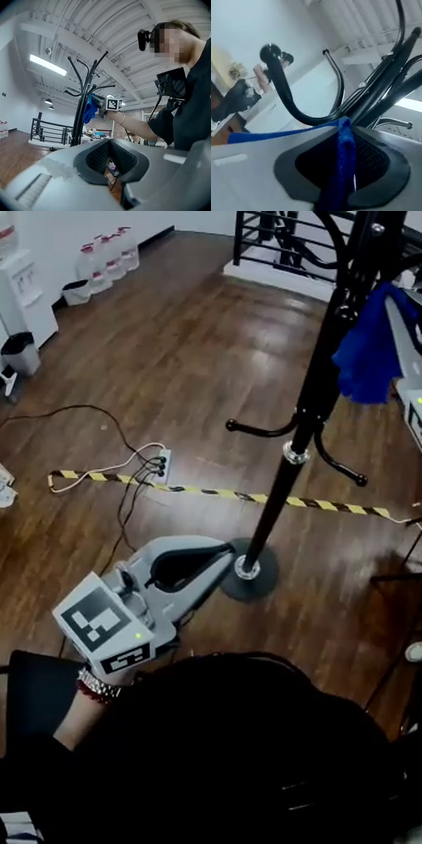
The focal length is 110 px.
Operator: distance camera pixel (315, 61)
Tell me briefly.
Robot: I'd estimate 236 centimetres.
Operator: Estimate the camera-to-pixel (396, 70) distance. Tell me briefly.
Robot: I'd say 16 centimetres.
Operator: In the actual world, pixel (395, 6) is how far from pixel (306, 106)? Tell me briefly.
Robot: My estimate is 250 centimetres.
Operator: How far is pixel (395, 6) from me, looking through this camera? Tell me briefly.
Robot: Looks like 76 centimetres.
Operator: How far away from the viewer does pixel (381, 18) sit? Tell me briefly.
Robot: 107 centimetres, roughly.
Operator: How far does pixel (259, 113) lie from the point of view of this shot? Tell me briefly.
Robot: Its depth is about 219 centimetres.
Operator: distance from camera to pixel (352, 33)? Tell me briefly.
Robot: Somewhere near 180 centimetres.
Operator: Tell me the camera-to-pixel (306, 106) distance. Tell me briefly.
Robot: 253 centimetres from the camera.
